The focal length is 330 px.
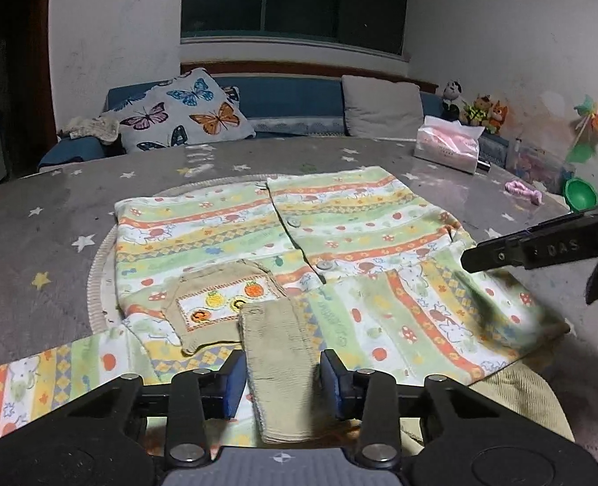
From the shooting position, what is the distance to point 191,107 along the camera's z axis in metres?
1.38

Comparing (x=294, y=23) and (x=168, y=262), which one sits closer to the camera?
(x=168, y=262)

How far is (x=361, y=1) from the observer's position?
2.33 meters

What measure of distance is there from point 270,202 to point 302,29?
265.7 cm

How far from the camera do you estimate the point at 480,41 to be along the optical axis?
1.85m

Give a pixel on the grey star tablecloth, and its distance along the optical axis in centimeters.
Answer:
[16, 242], 25.2 centimeters

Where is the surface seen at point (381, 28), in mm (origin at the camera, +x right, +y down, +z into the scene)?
(774, -2013, 2525)

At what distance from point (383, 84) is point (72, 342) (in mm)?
2131

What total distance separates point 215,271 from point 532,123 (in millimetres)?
2303

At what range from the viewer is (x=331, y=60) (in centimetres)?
236.9

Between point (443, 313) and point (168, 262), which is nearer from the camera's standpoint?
point (443, 313)

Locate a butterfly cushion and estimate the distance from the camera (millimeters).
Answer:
(184,113), 1360 millimeters

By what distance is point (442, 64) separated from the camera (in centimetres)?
228.2

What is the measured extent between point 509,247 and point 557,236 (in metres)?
0.04

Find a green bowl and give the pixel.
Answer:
(580, 193)

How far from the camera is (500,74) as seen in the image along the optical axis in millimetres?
1787

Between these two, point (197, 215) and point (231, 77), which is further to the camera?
point (231, 77)

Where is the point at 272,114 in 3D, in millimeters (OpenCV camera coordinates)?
(-148, -750, 1811)

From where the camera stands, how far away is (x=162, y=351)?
0.16 meters

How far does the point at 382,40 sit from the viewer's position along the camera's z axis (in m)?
2.59

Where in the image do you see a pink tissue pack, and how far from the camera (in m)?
(449, 144), 0.532 m
